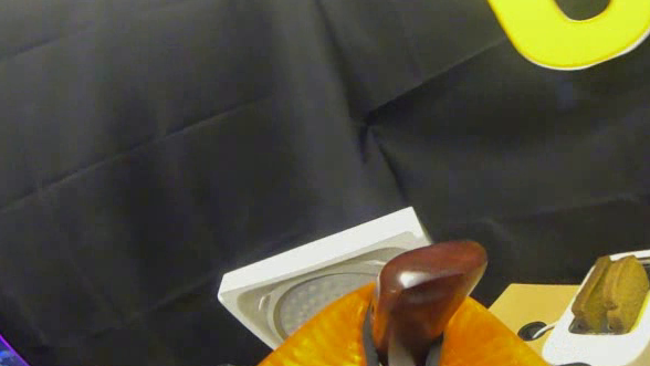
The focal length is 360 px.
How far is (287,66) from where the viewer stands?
0.868 metres

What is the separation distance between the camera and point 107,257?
78.5 centimetres

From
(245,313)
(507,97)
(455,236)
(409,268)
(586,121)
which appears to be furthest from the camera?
(455,236)

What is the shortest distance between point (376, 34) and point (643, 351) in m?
0.795

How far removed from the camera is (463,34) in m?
0.548

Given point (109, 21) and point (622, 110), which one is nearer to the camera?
point (622, 110)

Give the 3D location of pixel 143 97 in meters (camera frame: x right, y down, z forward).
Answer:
(-0.494, -0.228, 0.833)

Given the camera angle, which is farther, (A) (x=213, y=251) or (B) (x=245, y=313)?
(A) (x=213, y=251)

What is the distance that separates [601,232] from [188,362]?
3.556ft

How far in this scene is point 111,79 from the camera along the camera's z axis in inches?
31.28

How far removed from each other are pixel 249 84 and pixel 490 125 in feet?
2.107

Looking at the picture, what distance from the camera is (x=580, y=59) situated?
1.285 ft

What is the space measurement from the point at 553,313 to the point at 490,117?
0.452 metres

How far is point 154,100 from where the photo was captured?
84.4cm

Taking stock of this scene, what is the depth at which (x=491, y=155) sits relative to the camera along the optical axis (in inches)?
23.95

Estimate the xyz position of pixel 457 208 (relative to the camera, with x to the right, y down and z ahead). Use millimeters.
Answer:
(276, 67, 716)

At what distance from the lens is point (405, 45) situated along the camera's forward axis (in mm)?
671

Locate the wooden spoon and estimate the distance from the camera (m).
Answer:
(418,303), 0.084 m
